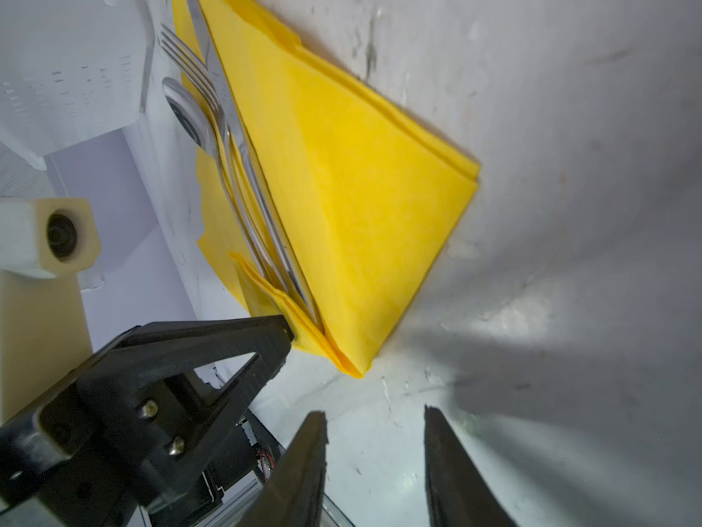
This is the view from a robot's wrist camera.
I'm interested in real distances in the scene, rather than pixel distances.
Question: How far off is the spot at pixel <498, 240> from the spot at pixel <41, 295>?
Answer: Approx. 0.180 m

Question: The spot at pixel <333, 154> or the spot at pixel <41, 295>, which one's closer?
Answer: The spot at pixel <333, 154>

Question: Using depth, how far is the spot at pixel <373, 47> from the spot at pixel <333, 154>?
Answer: Approx. 0.028 m

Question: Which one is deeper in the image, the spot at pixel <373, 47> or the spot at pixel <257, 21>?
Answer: The spot at pixel <257, 21>

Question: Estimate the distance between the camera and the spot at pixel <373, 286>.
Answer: Approx. 0.100 m

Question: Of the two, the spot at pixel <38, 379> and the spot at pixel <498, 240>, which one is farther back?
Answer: The spot at pixel <38, 379>

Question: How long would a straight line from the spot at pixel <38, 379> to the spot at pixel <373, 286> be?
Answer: Approx. 0.151 m

